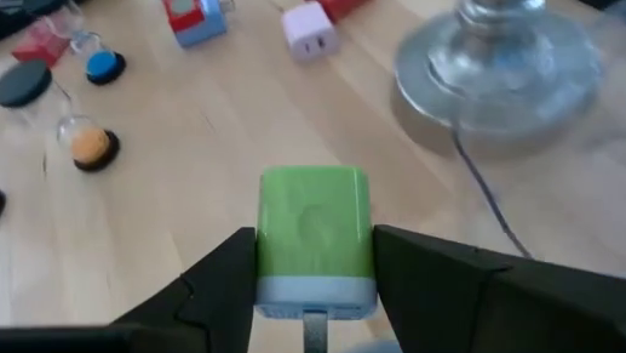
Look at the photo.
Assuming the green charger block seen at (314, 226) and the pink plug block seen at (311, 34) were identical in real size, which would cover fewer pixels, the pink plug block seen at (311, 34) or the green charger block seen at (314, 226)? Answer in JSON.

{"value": "the pink plug block"}

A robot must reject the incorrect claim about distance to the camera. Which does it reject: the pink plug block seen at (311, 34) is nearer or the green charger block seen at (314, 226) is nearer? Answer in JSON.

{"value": "the pink plug block is nearer"}

